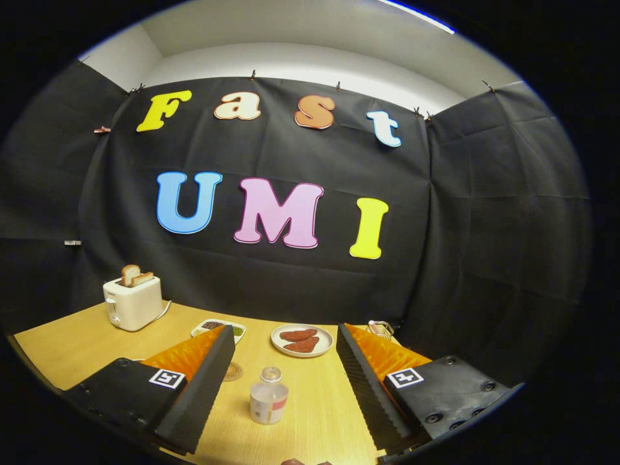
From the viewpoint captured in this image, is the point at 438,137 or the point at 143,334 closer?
the point at 143,334

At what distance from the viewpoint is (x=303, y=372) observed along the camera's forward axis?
417 mm

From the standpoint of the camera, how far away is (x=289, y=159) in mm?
864

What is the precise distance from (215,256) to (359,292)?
64.9 cm

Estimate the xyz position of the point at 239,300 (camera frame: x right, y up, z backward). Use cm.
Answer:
(-29.1, -32.9, -81.3)

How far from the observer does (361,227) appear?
90.4 centimetres

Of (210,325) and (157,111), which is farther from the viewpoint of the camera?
(157,111)

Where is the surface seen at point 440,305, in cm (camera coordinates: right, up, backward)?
(61.3, -37.4, -79.0)

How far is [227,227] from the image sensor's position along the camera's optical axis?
815mm

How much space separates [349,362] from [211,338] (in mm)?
89

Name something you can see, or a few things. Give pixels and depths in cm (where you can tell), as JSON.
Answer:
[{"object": "wooden table", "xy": [84, 345]}, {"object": "round coaster", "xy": [232, 371]}, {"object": "small clear bottle", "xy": [268, 402]}, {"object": "white toaster", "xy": [134, 302], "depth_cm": 41.9}, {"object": "white plate", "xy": [301, 340], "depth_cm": 58.4}, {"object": "small rectangular dish", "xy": [212, 325]}]

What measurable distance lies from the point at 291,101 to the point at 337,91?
28.7 centimetres

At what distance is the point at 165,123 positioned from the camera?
0.763 meters

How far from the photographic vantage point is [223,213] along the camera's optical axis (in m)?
0.813

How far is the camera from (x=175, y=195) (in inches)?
30.73

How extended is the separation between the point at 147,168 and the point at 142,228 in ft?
1.105

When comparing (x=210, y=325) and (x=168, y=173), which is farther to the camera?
(x=168, y=173)

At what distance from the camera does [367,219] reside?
2.986 ft
